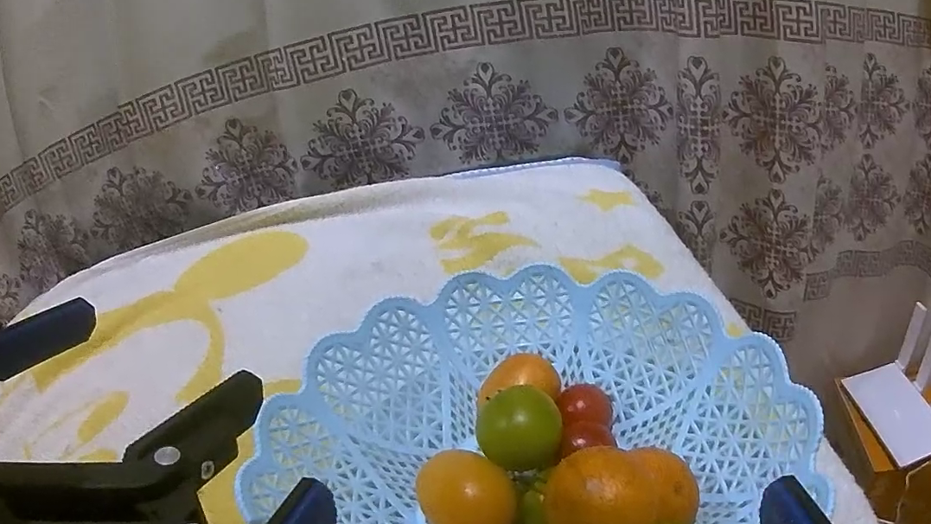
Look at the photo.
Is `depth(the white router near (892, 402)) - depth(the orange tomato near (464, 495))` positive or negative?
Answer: positive
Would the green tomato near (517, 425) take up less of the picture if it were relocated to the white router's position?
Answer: yes
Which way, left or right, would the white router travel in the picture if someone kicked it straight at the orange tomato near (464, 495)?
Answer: left
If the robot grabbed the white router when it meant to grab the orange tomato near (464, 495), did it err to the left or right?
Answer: right
